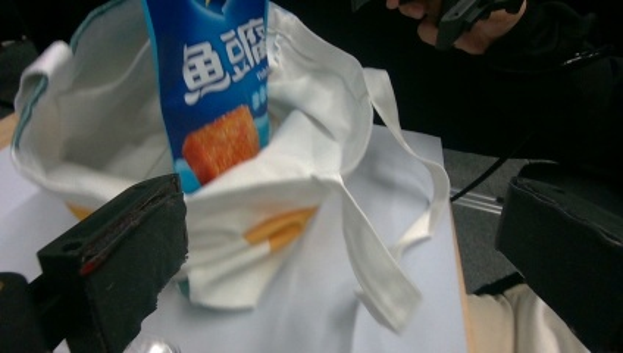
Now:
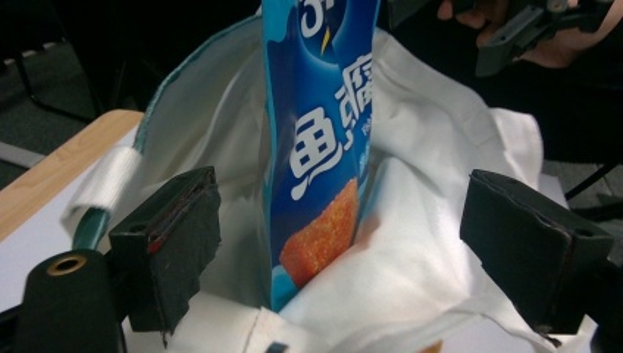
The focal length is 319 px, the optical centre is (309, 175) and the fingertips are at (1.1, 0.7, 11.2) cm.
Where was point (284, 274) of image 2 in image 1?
[188, 170]
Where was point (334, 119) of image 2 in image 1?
[220, 54]
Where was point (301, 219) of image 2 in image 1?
[196, 122]
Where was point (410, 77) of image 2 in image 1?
[312, 49]
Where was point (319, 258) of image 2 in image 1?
[220, 164]
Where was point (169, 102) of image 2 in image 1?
[97, 33]
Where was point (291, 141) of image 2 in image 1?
[182, 60]
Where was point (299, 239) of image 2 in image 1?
[196, 139]
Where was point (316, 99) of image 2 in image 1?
[203, 36]
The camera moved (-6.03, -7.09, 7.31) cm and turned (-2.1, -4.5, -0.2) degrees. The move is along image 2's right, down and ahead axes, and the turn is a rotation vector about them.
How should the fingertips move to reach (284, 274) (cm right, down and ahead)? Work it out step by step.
Same point in image 1: (188, 170)
Lens distortion: small
Without the rotation = (188, 170) rotated by (2.1, 4.5, 0.2) degrees = (216, 158)
Disparity in y = 158 − 274 = -116 px
Pixels from centre = 158 − 175 = -17 px
Depth = (focal length × move down − pixels from centre × move ahead) ÷ disparity = (319 × (-7.09) − (-17) × 7.31) ÷ (-116) = (-2261.71 − (-124.27)) ÷ (-116) = -2137.44 ÷ (-116) = 18.4 cm
Right of the camera = (x − centre x) × depth ÷ focal length = (284 − 309) × 18.4 ÷ 319 = -1.4 cm
Down from the camera = (y − centre y) × depth ÷ focal length = (274 − 175) × 18.4 ÷ 319 = 5.7 cm
From the fingertips = (right, down, depth) − fingertips = (-1.4, 5.7, 18.4) − (1.1, 0.7, 11.2) = (-2.5, 5.0, 7.2) cm
Would the fingertips close on that exact spot? no
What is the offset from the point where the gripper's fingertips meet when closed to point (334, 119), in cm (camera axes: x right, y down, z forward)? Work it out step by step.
Same point in image 1: (220, 54)
Lens distortion: small
Without the rotation = (220, 54) rotated by (2.1, 4.5, 0.2) degrees = (246, 43)
Disparity in x = 246 − 334 = -88 px
Pixels from centre = 246 − 309 = -63 px
Depth = (focal length × move right − pixels from centre × move ahead) ÷ disparity = (319 × (-6.03) − (-63) × 7.31) ÷ (-88) = (-1923.57 − (-460.53)) ÷ (-88) = -1463.04 ÷ (-88) = 16.6 cm
Right of the camera = (x − centre x) × depth ÷ focal length = (334 − 309) × 16.6 ÷ 319 = 1.3 cm
Down from the camera = (y − centre y) × depth ÷ focal length = (119 − 175) × 16.6 ÷ 319 = -2.9 cm
From the fingertips = (right, down, depth) − fingertips = (1.3, -2.9, 16.6) − (1.1, 0.7, 11.2) = (0.2, -3.6, 5.4) cm
Would the fingertips close on that exact spot? no
